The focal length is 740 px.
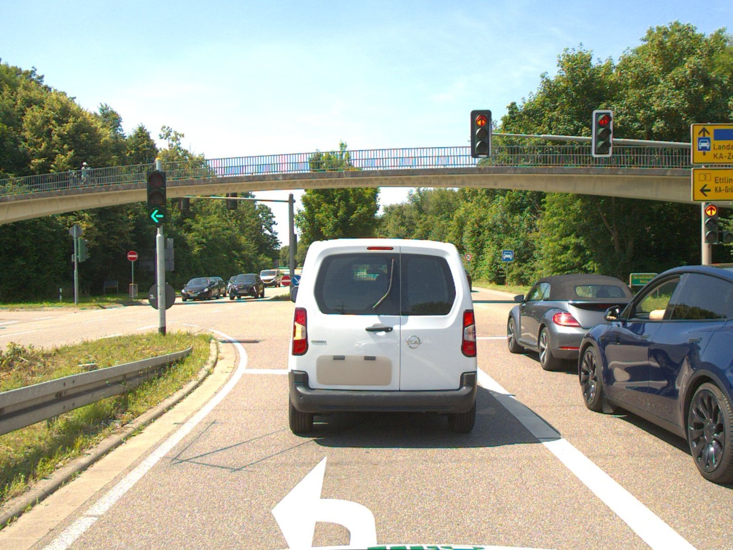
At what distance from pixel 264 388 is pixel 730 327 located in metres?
5.90

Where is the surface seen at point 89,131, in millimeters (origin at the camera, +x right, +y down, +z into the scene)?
(-22189, -10918, 59742)

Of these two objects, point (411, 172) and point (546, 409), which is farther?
point (411, 172)

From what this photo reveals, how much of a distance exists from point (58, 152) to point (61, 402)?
186 ft

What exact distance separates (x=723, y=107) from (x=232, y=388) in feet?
115

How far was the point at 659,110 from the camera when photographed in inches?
1393

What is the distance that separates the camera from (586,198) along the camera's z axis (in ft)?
142

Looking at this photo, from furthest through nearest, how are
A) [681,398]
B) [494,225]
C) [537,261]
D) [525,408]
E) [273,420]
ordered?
[494,225], [537,261], [525,408], [273,420], [681,398]

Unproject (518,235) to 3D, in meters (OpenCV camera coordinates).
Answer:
(11.86, -2.96, 57.46)

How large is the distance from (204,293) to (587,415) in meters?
41.9

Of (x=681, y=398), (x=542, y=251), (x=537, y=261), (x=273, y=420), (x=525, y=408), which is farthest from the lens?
(x=537, y=261)

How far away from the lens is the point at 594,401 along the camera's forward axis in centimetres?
829

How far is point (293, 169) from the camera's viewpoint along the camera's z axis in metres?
38.5

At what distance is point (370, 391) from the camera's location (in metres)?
6.57

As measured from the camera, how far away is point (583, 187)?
3494cm

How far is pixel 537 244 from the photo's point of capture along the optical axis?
53.2 m

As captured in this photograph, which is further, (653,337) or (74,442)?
(653,337)

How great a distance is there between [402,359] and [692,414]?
2414 millimetres

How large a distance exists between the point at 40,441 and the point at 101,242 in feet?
187

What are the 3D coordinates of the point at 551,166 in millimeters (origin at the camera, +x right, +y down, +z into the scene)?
(10611, -5900, 42022)

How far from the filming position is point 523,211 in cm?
5869

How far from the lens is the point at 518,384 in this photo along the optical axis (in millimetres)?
10161

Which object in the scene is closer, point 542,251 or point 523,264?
point 542,251
